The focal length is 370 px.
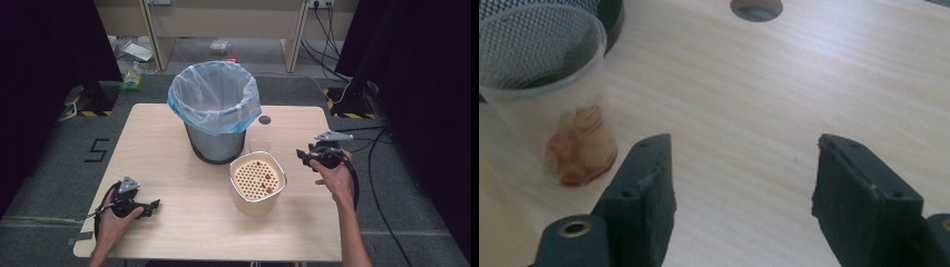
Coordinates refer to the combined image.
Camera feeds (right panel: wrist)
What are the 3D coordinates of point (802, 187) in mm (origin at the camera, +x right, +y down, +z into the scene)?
(58, 36, 244)

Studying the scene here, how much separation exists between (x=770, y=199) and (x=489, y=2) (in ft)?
0.694

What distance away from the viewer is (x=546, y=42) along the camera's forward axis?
222 mm

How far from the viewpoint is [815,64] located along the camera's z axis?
0.310 m

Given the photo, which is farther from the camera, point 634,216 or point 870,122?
point 870,122

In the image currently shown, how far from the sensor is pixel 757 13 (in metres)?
0.369

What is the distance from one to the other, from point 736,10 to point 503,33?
22.0 cm

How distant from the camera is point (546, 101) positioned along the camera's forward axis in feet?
0.597

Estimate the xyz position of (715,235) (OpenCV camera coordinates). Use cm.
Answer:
(0.1, 6.2, 22.5)

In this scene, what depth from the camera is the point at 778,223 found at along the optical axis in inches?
9.04

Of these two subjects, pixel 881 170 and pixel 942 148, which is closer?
pixel 881 170

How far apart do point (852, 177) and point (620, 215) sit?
1.95 inches

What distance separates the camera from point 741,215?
233 millimetres

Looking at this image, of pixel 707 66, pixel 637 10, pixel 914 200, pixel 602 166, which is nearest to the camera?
pixel 914 200

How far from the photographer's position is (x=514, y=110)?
0.185 meters

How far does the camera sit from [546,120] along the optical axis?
0.193m

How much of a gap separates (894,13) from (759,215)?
0.247m
